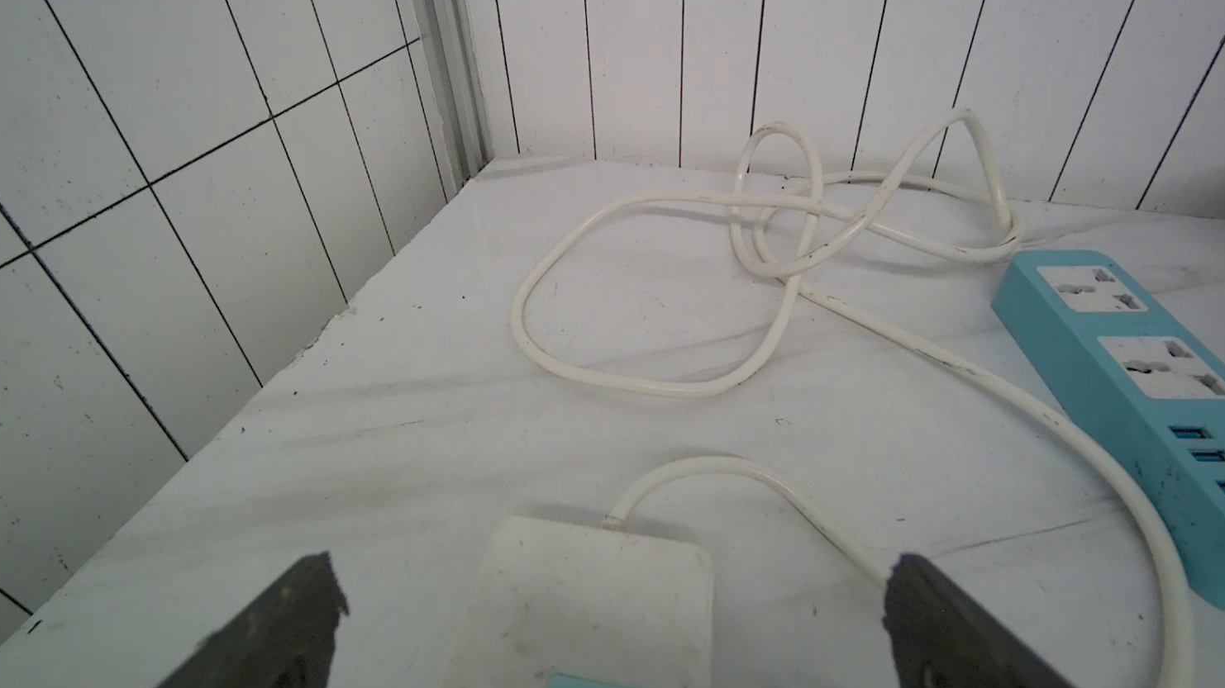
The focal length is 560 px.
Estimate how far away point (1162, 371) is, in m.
0.227
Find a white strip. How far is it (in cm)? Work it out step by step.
Location: (548, 625)
Opposite edges: (459, 637), (712, 641)
Span in the image = √((712 - 459)² + (641 - 637)²) = 253 px
Actual span ≈ 7.3 cm
Depth = focal length · actual span / span in the image = 560 · 7.3 / 253 = 16.2 cm
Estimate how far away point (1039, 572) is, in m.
0.193
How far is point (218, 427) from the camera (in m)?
0.329
